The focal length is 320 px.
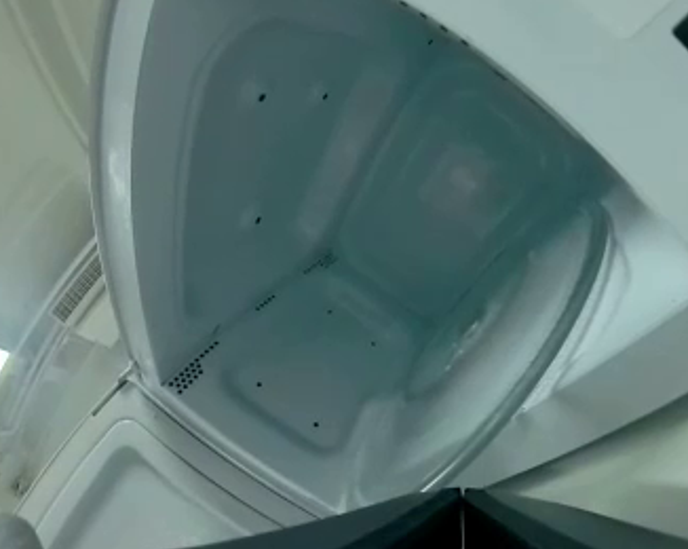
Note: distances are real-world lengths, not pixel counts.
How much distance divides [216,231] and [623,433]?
0.26 meters

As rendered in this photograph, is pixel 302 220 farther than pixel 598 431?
Yes

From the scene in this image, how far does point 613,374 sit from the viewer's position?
0.200 ft

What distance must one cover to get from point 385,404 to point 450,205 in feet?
0.70

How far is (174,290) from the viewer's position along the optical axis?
0.21m

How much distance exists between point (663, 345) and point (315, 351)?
12.28 inches

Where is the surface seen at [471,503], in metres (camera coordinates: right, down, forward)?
(0.034, 0.068, 0.074)

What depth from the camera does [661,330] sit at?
0.05 metres

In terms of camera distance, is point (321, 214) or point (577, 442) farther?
point (321, 214)

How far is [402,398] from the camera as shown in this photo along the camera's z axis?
0.851ft

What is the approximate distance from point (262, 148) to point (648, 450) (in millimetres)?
270

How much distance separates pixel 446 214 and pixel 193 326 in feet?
0.84

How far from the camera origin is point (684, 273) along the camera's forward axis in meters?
0.05

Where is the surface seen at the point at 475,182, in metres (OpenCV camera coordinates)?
(0.124, -0.096, 0.299)

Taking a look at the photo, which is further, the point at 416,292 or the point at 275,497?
the point at 416,292

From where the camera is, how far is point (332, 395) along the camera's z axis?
304mm

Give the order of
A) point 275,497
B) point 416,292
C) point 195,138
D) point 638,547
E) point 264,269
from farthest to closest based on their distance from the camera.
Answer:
1. point 416,292
2. point 264,269
3. point 275,497
4. point 195,138
5. point 638,547

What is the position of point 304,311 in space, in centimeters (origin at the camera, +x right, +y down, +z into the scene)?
(-4.3, 4.0, 36.4)

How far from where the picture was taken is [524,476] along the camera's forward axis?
11.5 centimetres

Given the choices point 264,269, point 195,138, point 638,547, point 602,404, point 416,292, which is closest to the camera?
point 638,547

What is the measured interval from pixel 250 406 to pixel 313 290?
16.1 cm

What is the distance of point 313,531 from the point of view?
0.07 metres

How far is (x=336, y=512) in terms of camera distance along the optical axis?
212 mm
